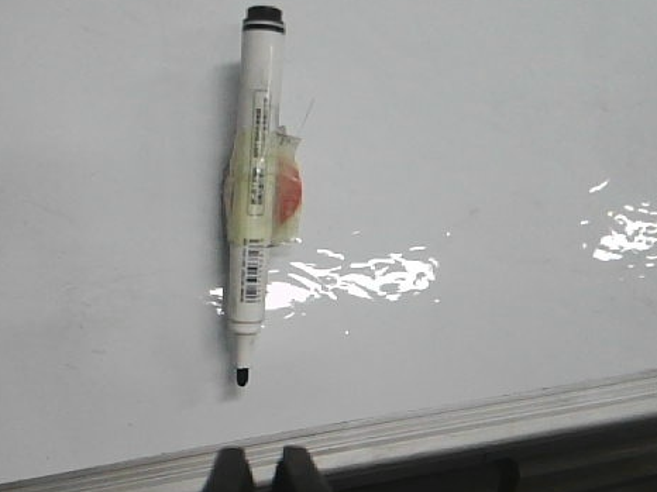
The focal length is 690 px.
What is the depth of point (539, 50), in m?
0.28
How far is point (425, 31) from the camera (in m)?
0.28
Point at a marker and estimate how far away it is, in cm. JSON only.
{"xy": [253, 165], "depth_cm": 24.7}
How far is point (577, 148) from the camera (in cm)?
29.2
